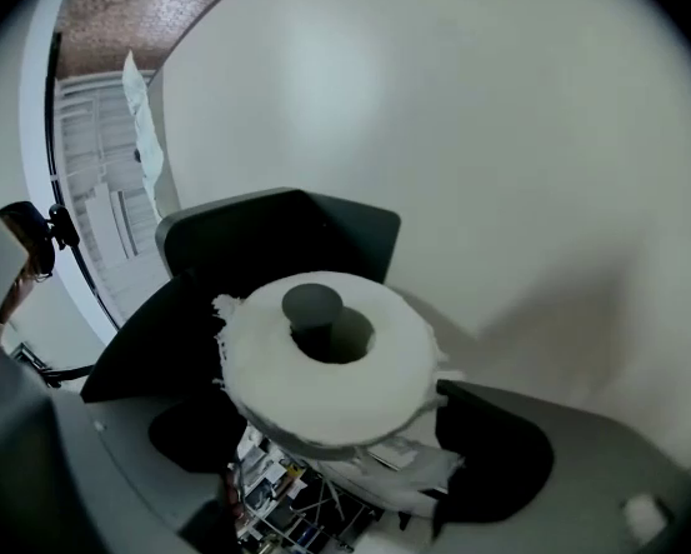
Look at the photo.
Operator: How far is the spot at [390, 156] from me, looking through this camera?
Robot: 10.8 centimetres
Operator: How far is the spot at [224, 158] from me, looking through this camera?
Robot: 16.6 centimetres
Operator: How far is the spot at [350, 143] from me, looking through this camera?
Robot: 11.5 centimetres
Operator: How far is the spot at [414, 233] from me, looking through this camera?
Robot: 12.7 centimetres
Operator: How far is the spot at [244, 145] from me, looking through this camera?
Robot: 14.4 centimetres
